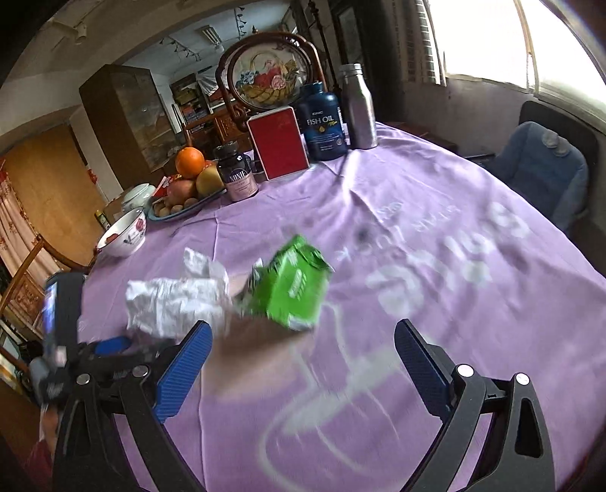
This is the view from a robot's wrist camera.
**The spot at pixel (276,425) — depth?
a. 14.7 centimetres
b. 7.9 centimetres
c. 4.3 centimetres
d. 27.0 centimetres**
a

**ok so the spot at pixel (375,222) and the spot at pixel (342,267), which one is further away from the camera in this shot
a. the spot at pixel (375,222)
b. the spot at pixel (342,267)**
a

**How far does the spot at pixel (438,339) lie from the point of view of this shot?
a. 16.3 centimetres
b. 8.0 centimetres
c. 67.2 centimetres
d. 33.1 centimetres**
a

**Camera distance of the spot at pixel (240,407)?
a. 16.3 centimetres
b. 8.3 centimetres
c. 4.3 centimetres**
a

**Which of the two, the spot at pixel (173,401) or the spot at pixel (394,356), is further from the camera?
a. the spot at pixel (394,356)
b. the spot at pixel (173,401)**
a

